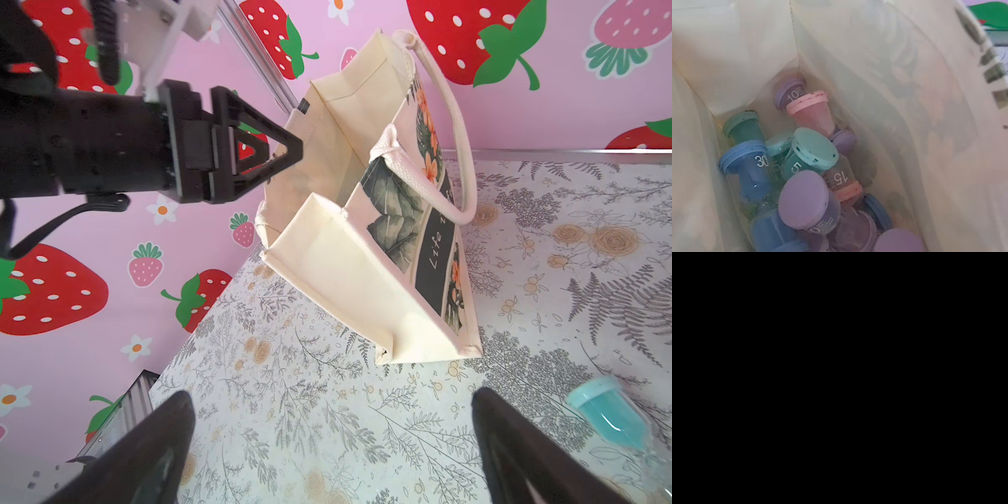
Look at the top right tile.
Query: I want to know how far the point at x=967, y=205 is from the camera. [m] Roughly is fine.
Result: Depth: 0.18 m.
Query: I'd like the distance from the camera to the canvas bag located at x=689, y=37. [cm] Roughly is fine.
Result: It's roughly 20 cm from the lens.
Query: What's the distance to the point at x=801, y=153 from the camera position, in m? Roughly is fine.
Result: 0.28 m, roughly.
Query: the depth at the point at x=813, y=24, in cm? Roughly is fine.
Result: Close to 25 cm.
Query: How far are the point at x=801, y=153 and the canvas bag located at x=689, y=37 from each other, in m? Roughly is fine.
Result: The distance is about 0.12 m.
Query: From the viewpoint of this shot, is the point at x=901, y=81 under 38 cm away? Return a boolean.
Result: true
